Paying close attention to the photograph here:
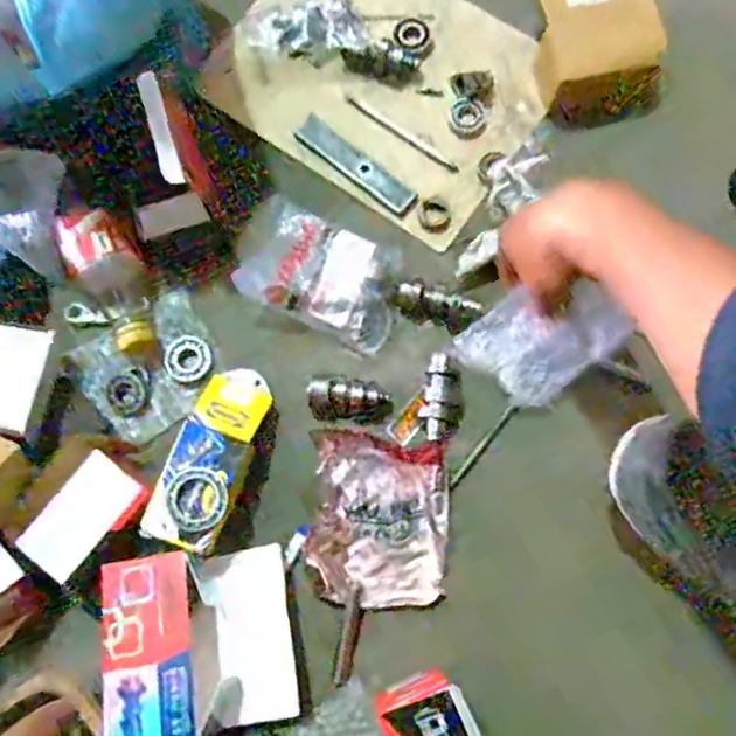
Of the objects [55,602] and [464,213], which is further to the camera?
[464,213]

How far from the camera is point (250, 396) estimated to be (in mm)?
553

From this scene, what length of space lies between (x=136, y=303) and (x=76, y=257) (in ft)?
0.20

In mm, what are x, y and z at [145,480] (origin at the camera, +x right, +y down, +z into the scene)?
(-174, 88, 527)

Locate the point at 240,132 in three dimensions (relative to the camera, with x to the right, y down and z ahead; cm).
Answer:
(-11.2, -20.7, 59.0)

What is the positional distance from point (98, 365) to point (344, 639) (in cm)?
31.0

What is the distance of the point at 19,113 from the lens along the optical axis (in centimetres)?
49.9

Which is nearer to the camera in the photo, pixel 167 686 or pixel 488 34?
pixel 167 686

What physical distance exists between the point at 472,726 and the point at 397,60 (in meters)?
0.56

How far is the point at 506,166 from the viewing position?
57.1 cm

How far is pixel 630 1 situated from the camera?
23.02 inches

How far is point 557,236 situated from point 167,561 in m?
0.35

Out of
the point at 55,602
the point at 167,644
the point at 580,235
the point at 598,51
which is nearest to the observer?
the point at 580,235

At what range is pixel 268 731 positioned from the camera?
1.715 ft

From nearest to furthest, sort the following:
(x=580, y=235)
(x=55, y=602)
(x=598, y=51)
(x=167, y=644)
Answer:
(x=580, y=235)
(x=167, y=644)
(x=55, y=602)
(x=598, y=51)

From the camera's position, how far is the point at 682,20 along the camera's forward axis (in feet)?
3.22

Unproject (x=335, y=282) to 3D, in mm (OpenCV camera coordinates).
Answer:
(-27, -71, 557)

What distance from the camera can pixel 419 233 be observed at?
605 millimetres

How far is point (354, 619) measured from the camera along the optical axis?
0.53 m

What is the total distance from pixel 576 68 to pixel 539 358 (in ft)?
0.88

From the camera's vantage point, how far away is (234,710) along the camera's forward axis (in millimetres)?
512

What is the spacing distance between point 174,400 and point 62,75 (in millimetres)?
270

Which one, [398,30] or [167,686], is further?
[398,30]
